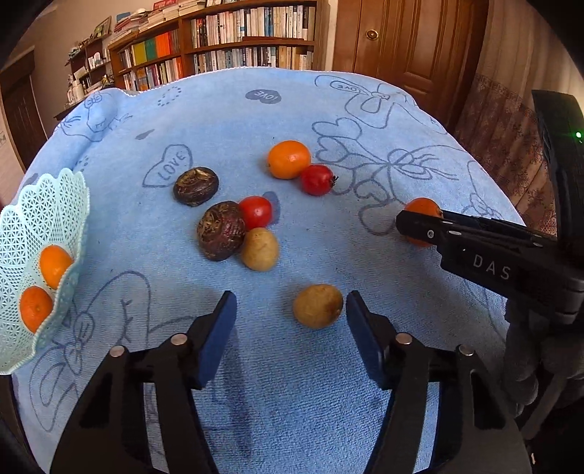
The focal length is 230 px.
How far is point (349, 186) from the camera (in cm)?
20.7
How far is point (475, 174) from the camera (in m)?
0.25
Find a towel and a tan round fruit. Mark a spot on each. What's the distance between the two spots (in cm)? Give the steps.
Towel: pixel (291, 400), depth ≈ 9.9 cm
Tan round fruit: pixel (317, 306), depth ≈ 11.7 cm
Difference in the image plane ≈ 5.3 cm
Depth difference = 11.7 - 9.9 = 1.8 cm
Distance = sqrt(difference in the image plane^2 + depth difference^2) = sqrt(5.3^2 + 1.8^2) = 5.6 cm
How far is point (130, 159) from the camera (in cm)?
22.2
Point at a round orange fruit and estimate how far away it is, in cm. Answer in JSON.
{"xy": [288, 157], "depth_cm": 19.1}
